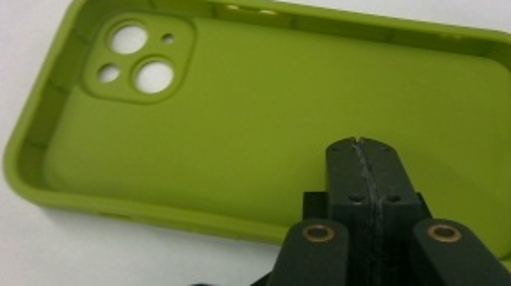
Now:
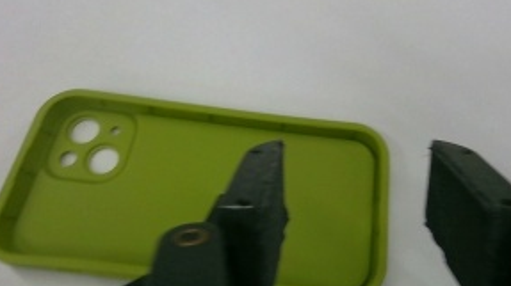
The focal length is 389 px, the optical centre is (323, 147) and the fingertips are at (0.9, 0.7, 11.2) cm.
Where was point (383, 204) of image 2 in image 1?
out of view
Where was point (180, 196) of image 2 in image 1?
[255, 125]
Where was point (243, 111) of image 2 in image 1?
[337, 14]
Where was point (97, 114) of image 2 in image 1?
[143, 18]
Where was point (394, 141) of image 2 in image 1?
out of view
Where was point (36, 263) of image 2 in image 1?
[72, 205]
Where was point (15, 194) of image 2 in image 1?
[41, 115]
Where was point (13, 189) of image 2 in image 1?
[38, 109]
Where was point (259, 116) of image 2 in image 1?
[357, 19]
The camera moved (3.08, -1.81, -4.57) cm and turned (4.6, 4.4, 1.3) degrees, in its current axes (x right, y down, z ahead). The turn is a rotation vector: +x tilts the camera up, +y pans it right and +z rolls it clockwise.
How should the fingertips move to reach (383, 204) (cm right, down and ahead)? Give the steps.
In image 1: out of view, so can't triangulate
Estimated depth ≈ 16.8 cm
Right of the camera = (x − centre x) × depth ÷ focal length = (383 − 323) × 16.8 ÷ 389 = 2.6 cm
Down from the camera = (y − centre y) × depth ÷ focal length = (204 − 147) × 16.8 ÷ 389 = 2.5 cm
From the fingertips = (right, down, depth) − fingertips = (2.6, 2.5, 16.8) − (0.9, 0.7, 11.2) = (1.7, 1.8, 5.6) cm
If I closed now, would that point be between the fingertips? no
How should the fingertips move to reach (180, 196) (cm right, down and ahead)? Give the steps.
In image 1: (255, 125)
Lens distortion: small
Without the rotation = (255, 125) rotated by (-4.6, -4.4, -1.3) degrees = (224, 158)
Parallax in x = 224 − 180 = 44 px
Pixels from centre = 224 − 323 = -99 px
Depth = (focal length × move right − pixels from centre × move ahead) ÷ parallax = (389 × 3.08 − (-99) × (-4.57)) ÷ 44 = (1198.12 − 452.43) ÷ 44 = 745.69 ÷ 44 = 16.9 cm
Right of the camera = (x − centre x) × depth ÷ focal length = (180 − 323) × 16.9 ÷ 389 = -6.2 cm
Down from the camera = (y − centre y) × depth ÷ focal length = (196 − 147) × 16.9 ÷ 389 = 2.1 cm
From the fingertips = (right, down, depth) − fingertips = (-6.2, 2.1, 16.9) − (0.9, 0.7, 11.2) = (-7.1, 1.4, 5.7) cm
If I closed now, would that point be between the fingertips? no
